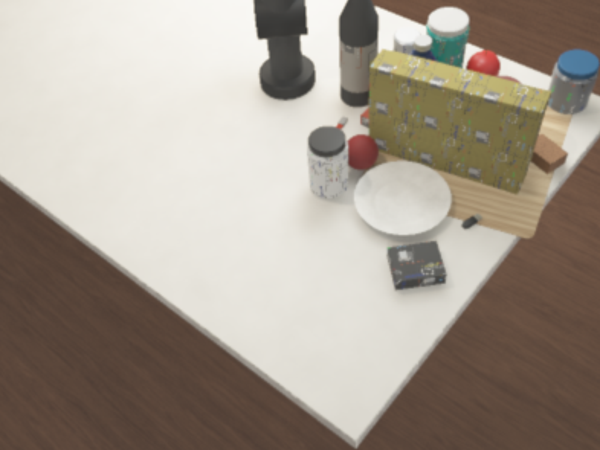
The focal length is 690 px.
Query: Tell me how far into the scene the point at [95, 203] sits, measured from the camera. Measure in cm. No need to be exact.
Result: 131
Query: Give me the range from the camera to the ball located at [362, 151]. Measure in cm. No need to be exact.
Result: 127
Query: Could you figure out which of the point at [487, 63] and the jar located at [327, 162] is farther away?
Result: point at [487, 63]
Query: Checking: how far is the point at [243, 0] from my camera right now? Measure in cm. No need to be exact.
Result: 167
